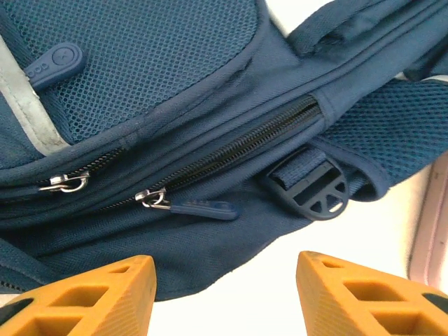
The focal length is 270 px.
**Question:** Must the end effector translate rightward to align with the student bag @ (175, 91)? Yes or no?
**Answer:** no

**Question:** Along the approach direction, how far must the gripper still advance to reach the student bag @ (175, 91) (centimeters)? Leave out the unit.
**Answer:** 4.2

